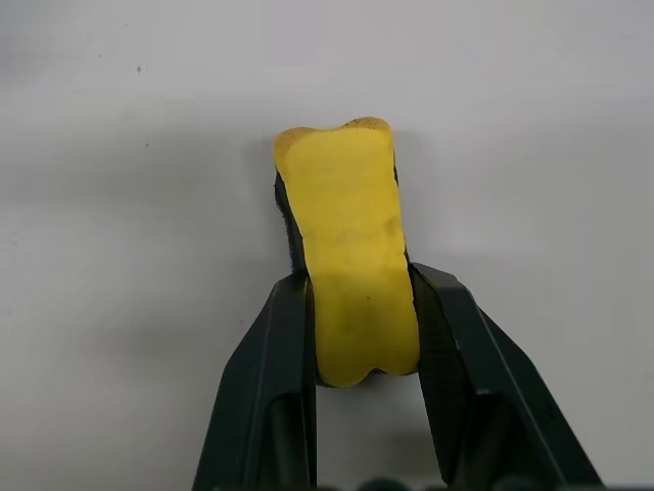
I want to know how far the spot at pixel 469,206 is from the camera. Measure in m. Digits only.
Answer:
0.114
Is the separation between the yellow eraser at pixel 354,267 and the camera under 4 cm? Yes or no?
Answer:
no
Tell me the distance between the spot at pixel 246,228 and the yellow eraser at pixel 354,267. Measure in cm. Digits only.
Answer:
3.7
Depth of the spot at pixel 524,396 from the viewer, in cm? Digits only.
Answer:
6.1
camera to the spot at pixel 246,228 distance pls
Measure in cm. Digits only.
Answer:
11.1
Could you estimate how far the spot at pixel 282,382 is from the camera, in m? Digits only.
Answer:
0.063
